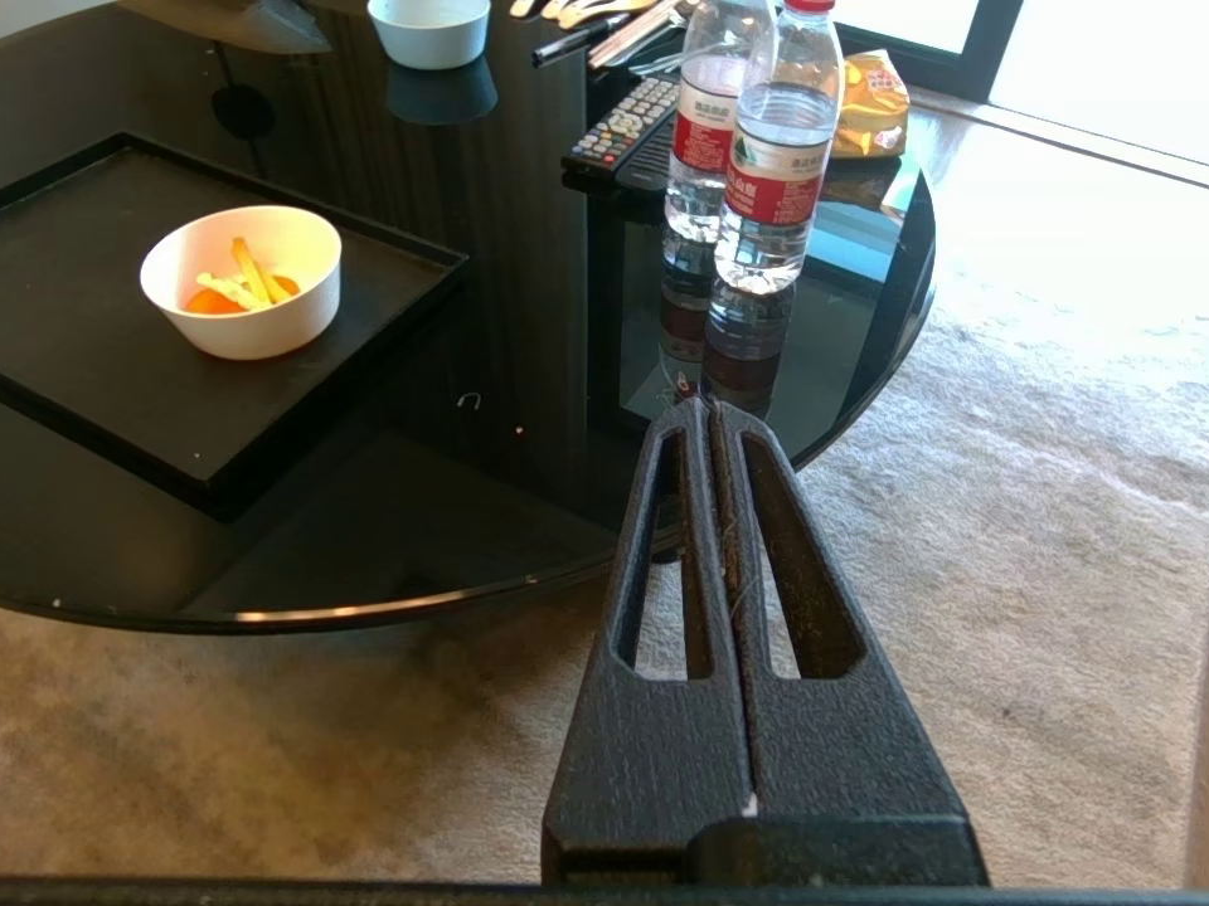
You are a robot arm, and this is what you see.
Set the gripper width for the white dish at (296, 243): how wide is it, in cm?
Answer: 12.0 cm
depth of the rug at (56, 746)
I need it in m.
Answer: 0.772 m
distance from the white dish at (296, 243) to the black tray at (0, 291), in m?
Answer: 0.211 m
